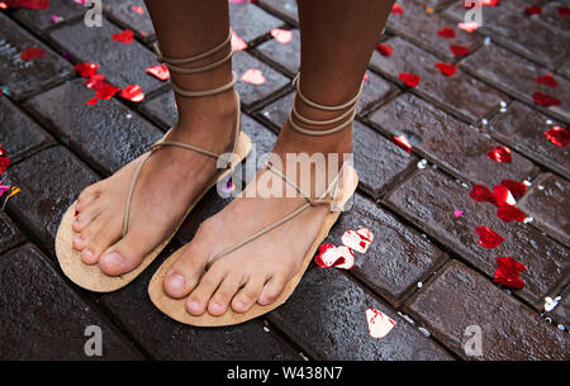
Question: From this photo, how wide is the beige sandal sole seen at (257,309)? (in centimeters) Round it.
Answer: 9 cm.

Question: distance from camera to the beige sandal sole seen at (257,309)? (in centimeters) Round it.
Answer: 71 cm.

